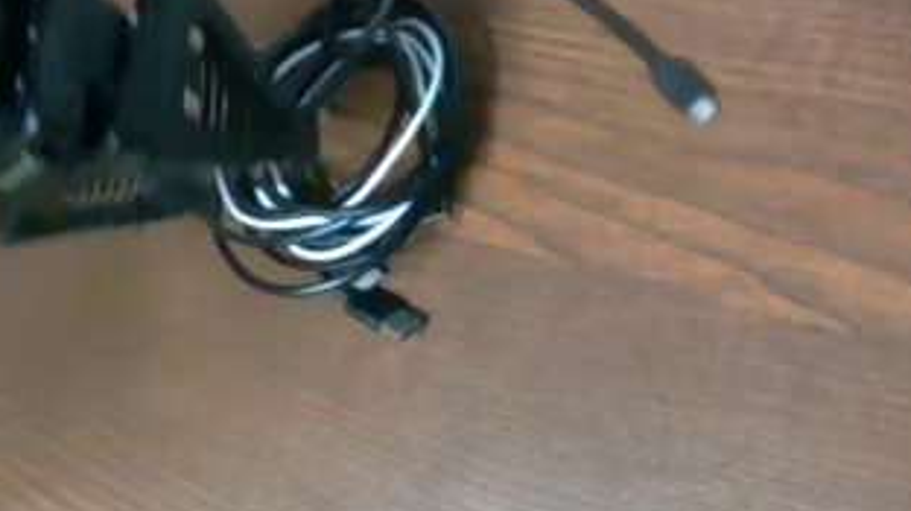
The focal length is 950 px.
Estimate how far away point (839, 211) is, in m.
0.321
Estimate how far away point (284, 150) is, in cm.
32.0
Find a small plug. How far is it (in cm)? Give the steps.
Pixel: (684, 86)
Endpoints: (658, 59), (714, 115)
Apparent span = √((714 − 658)² + (115 − 59)²) = 79 px
Actual span ≈ 3.1 cm
Distance = focal length × actual span ÷ apparent span = 950 × 3.1 ÷ 79 = 37.3 cm
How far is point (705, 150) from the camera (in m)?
0.345
